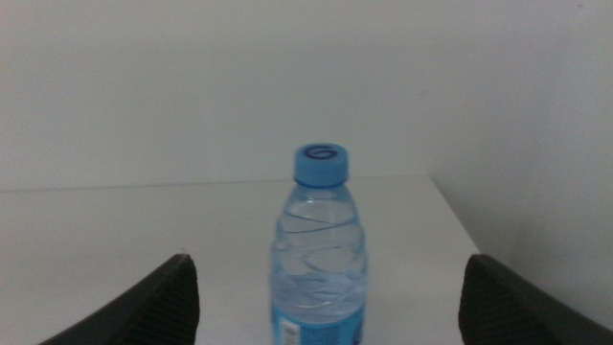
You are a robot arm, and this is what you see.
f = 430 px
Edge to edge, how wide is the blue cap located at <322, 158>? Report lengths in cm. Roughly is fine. 3 cm.
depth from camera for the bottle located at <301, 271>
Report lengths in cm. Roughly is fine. 27 cm.
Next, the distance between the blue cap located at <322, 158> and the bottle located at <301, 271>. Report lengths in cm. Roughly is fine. 7 cm.
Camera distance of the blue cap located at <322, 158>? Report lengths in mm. 251 mm.
